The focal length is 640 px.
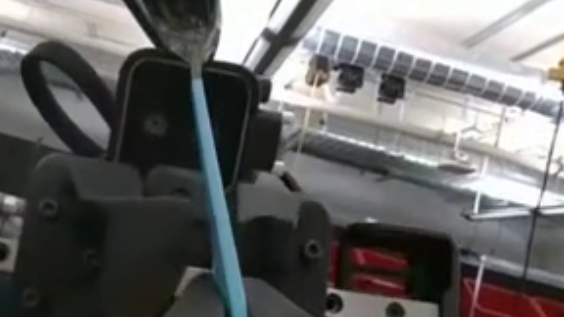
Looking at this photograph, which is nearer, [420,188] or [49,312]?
[49,312]

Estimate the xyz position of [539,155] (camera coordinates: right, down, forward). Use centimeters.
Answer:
(179.2, -0.9, 492.0)

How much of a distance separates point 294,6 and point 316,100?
2.002m

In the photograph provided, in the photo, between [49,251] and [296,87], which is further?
[296,87]

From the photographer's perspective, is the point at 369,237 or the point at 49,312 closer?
the point at 49,312

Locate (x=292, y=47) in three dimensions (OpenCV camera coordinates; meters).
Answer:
(0.035, -0.530, 3.143)

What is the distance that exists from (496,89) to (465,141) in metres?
0.575

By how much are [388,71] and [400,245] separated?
4189mm

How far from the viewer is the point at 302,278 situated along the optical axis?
0.182 meters

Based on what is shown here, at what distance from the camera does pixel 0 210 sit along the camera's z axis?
187 mm

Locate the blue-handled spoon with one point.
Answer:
(220,218)

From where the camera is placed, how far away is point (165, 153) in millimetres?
221

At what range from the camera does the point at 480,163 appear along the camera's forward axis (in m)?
4.952

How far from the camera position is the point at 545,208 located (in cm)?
510.3

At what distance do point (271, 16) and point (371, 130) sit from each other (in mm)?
2111

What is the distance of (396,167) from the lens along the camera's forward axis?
500.9cm

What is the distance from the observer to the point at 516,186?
16.573ft

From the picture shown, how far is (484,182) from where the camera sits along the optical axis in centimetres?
505.9
